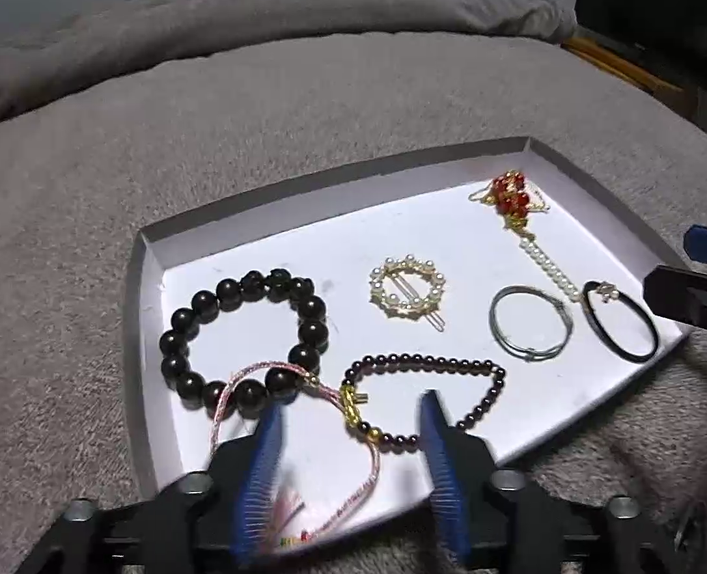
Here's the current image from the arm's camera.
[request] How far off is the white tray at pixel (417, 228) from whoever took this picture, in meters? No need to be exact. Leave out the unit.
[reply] 0.25
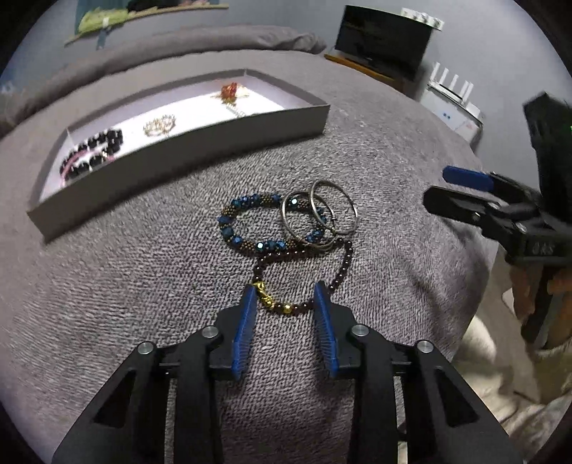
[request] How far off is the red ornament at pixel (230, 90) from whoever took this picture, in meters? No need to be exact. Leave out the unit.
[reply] 0.25
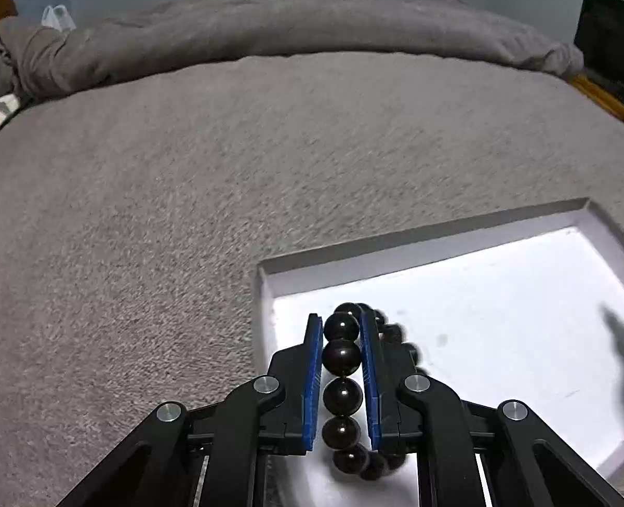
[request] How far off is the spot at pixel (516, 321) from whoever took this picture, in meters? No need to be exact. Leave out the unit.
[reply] 0.17
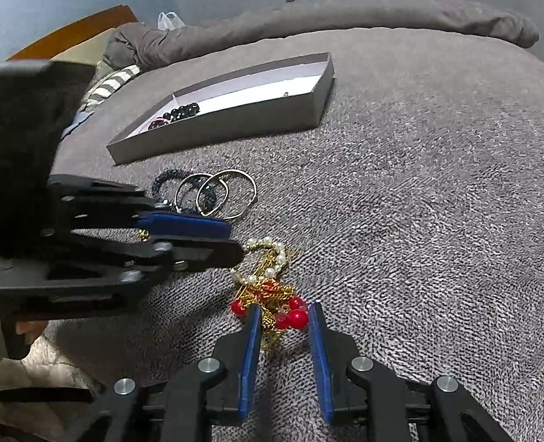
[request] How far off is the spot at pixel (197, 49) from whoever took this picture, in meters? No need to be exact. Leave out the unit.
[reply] 0.89
